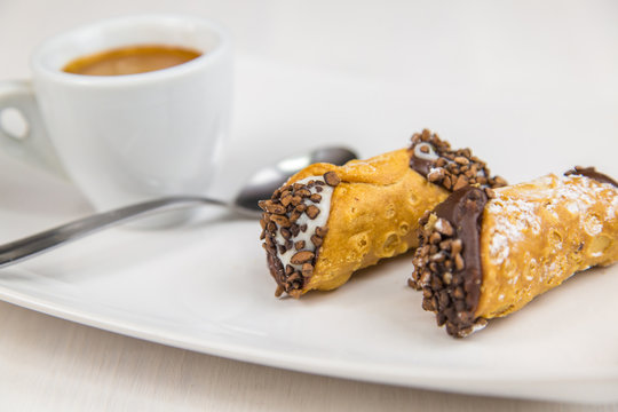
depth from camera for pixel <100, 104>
28.4 centimeters from the camera.
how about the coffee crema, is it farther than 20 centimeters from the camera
Yes.
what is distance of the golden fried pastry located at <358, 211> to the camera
I'd estimate 25.4 centimeters.
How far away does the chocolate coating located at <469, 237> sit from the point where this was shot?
Maybe 23.2 centimeters.
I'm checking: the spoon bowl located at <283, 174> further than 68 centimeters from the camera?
No.
